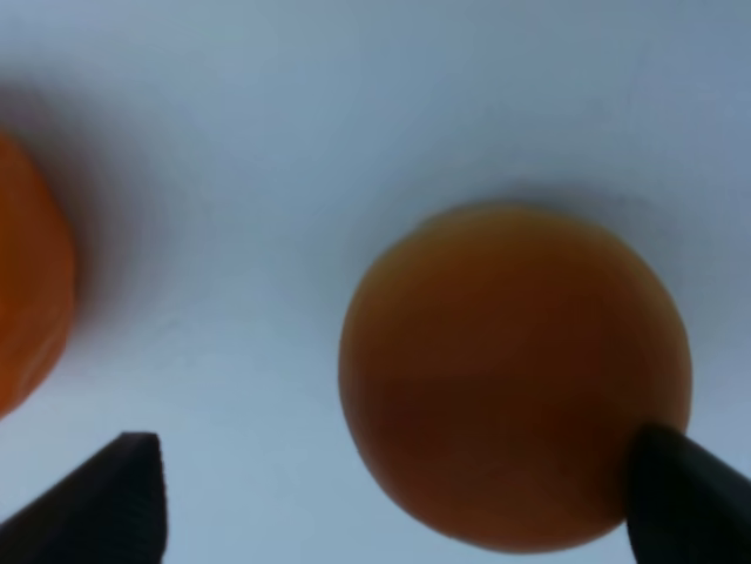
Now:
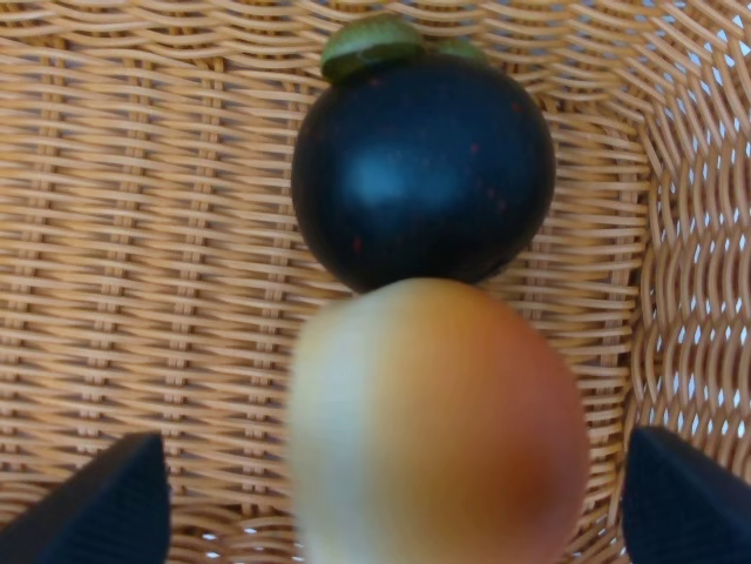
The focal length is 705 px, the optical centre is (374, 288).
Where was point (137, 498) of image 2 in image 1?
on the gripper
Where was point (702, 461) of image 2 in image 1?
on the gripper
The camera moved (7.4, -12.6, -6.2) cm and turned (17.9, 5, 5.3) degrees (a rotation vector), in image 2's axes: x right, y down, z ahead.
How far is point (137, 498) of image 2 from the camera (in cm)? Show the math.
In image 1: it moves with the camera, so can't triangulate
Depth by eye ~ 10.6 cm
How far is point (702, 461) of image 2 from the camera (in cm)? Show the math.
In image 1: it moves with the camera, so can't triangulate
Depth by eye ~ 10.2 cm
